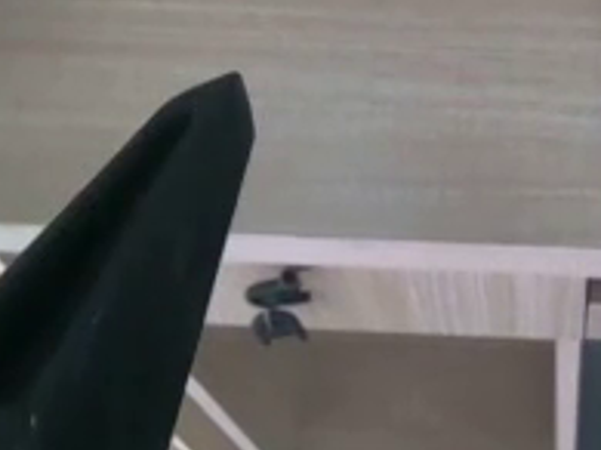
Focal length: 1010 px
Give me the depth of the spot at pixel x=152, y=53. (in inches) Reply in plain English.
Maybe 20.2 inches.
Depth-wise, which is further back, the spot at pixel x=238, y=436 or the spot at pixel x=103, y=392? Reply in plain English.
The spot at pixel x=238, y=436.
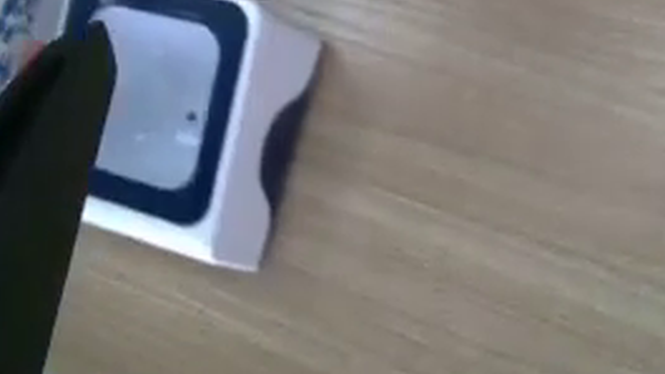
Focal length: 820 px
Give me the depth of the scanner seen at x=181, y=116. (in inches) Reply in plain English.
Maybe 12.4 inches.
